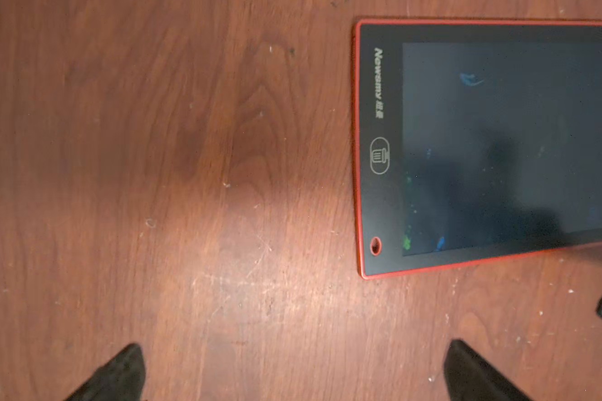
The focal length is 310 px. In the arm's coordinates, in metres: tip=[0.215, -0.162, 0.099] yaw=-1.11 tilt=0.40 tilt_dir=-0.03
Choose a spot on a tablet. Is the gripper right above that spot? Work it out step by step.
Tablet: at (505, 115)
Where the gripper would land: (269, 248)
Error right in the picture ≈ 0.149 m
Error up in the picture ≈ 0.076 m
Picture right, in the arm's axes = (cos(yaw), sin(yaw)) = (cos(-1.11), sin(-1.11)) = (0.445, -0.896)
Picture up, in the arm's axes = (-sin(yaw), cos(yaw)) = (0.896, 0.445)
Move = error right * picture right + error up * picture up = 0.149 * (0.445, -0.896) + 0.076 * (0.896, 0.445) = (0.134, -0.100) m
Goal = tip + move = (0.215, -0.162) + (0.134, -0.100) = (0.349, -0.262) m
Distance to move = sqrt(0.134^2 + (-0.100)^2) = 0.167 m
Lined up (within 0.02 m)? 0.167 >= 0.02, so no
